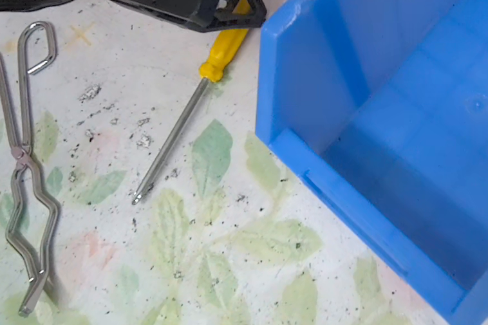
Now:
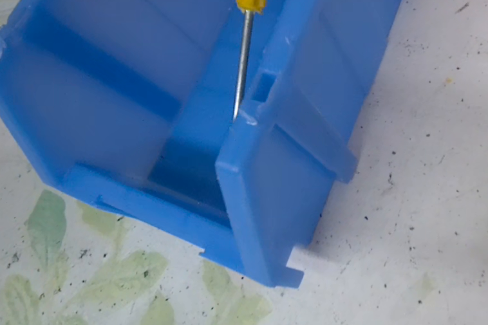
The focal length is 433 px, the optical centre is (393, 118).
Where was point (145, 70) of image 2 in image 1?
[364, 58]
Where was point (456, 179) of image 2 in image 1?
out of view
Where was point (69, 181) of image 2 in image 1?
[281, 142]
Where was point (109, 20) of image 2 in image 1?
[366, 7]
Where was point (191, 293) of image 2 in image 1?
[339, 284]
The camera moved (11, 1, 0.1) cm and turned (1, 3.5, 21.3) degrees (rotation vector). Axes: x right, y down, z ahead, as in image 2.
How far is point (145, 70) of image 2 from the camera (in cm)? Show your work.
In image 1: (364, 58)
Lens distortion: small
Corrected for the turn = (364, 58) rotated by (-1, -3.5, -21.3) degrees = (319, 85)
Parallax in x = 319 − 145 = 174 px
Pixels from centre = 319 − 393 = -74 px
Depth = (focal length × move right − pixels from centre × move ahead) ÷ parallax = (433 × 11 − (-74) × 0.1) ÷ 174 = (4763 − (-7.4)) ÷ 174 = 4770.4 ÷ 174 = 27.4 cm
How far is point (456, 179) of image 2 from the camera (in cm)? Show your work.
In image 1: out of view, so can't triangulate
Depth ≈ 25.0 cm
